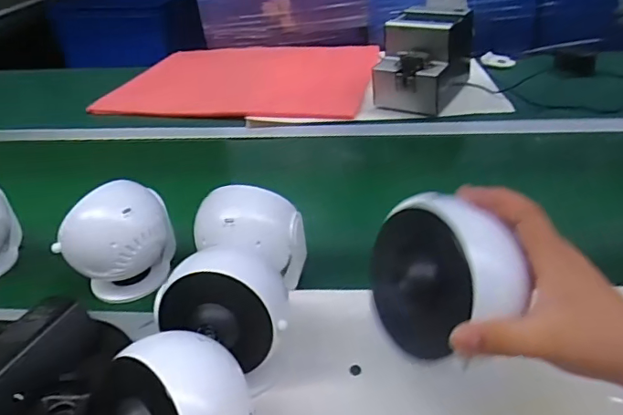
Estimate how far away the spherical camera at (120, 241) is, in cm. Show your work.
Edge pixels: (81, 198), (163, 282)
Actual size ≈ 12.8 cm
Apparent size = sqrt((163 - 81)^2 + (282 - 198)^2) = 117 px
Focal length ≈ 510 px
Depth = focal length * actual size / apparent size = 510 * 12.8 / 117 = 55.8 cm
